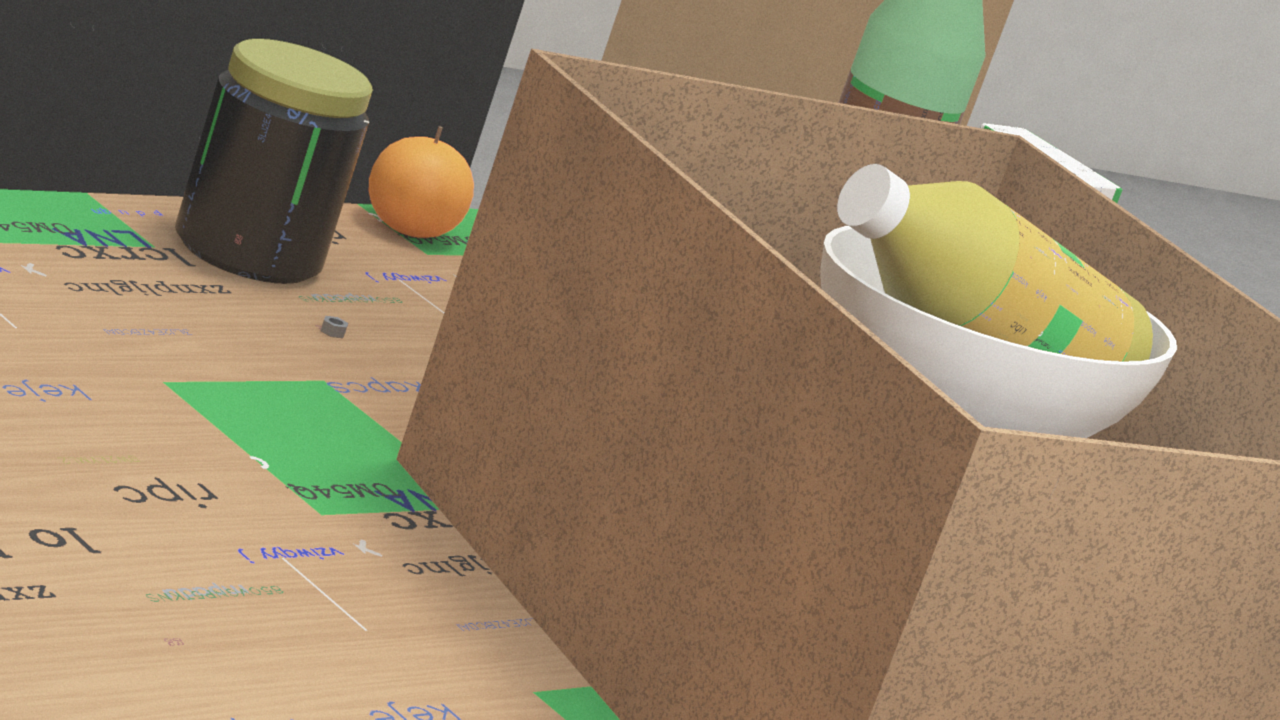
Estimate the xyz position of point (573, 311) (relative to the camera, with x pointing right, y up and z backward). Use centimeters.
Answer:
(-3.0, 2.2, -149.9)

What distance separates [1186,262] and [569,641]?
36.5cm

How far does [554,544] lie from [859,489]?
9.01 inches

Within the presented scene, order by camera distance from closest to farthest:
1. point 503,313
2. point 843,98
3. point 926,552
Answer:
point 926,552 → point 503,313 → point 843,98

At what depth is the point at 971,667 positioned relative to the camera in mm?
1298

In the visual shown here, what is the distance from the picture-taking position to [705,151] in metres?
1.62

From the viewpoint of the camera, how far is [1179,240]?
5898mm

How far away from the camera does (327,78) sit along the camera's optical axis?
1.78 metres

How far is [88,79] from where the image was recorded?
215.7 centimetres

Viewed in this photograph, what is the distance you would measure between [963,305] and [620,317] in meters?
0.15

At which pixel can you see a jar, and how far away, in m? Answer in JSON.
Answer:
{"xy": [274, 162], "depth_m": 1.767}

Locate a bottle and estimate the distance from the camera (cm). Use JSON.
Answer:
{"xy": [990, 269], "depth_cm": 144.1}

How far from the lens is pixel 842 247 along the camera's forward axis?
5.037ft

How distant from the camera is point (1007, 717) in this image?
1320mm

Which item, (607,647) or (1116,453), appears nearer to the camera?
(1116,453)

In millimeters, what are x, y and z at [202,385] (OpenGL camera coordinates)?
(-217, -13, -1632)

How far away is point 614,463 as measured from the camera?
1457mm

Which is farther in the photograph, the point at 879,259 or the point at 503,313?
the point at 503,313

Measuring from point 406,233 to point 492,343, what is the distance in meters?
0.40
